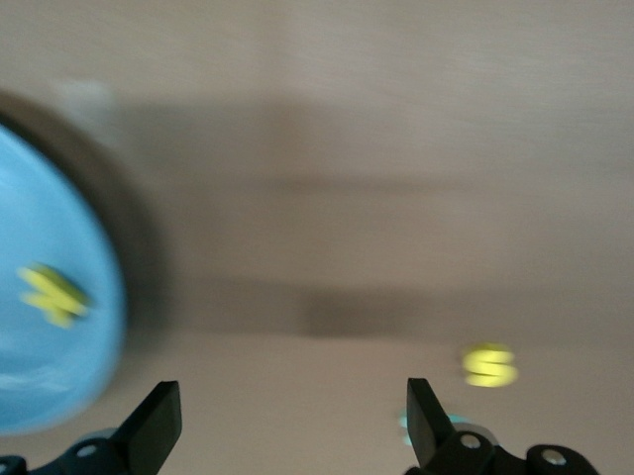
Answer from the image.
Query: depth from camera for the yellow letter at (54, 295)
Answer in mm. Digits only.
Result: 210
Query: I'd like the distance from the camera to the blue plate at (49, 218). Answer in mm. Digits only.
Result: 198
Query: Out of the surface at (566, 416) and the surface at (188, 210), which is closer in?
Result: surface at (188, 210)
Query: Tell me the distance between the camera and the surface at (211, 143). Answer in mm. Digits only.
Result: 188
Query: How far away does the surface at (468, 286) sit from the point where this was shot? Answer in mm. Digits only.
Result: 206
